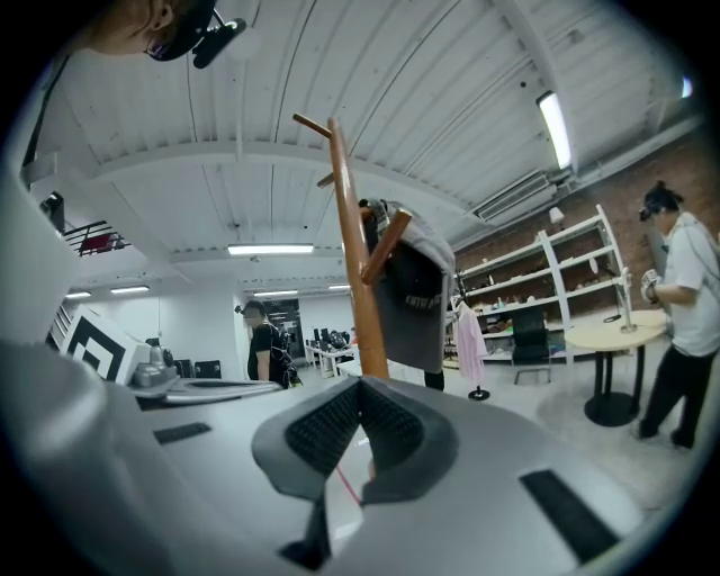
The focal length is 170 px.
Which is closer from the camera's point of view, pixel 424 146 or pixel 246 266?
pixel 424 146

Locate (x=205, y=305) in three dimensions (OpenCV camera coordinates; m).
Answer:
(-3.488, 0.386, 3.008)

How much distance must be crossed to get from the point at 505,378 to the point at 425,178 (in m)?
3.022

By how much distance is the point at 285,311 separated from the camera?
15.075ft

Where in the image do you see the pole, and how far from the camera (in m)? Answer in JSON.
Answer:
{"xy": [358, 281], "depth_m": 0.201}

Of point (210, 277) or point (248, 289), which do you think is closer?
point (210, 277)

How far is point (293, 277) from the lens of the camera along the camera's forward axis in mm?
4337

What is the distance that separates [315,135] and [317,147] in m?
0.132

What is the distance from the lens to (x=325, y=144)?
1.277 m

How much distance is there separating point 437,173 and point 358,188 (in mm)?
1017

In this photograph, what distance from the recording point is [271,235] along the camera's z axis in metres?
2.505

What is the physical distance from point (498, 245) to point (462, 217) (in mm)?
903

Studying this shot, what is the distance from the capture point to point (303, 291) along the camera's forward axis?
440.7cm

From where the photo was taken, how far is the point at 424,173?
1797mm

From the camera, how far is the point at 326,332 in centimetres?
352.9

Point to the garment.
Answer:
(419, 293)

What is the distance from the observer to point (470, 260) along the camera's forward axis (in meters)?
3.192

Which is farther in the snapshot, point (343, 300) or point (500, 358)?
point (343, 300)

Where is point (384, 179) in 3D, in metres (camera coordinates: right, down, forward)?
(0.246, -1.166, 1.630)
